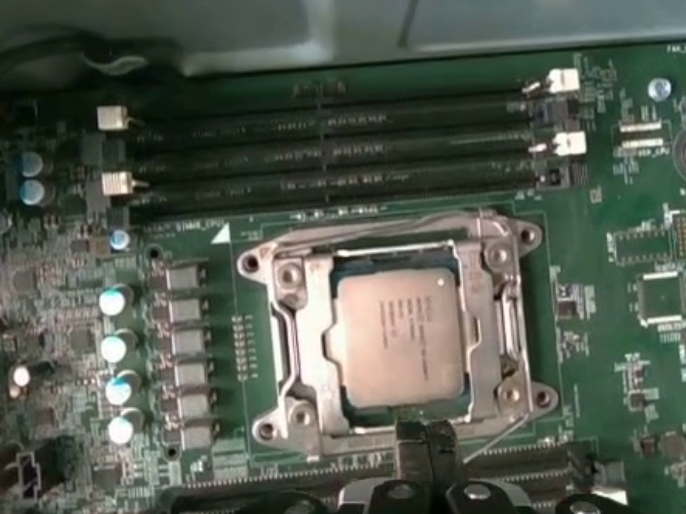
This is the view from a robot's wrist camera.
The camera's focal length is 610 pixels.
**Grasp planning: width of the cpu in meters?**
0.045 metres

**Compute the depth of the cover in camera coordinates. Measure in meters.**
0.202 metres

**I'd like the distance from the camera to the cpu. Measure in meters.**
0.199 metres

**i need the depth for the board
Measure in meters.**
0.213 metres

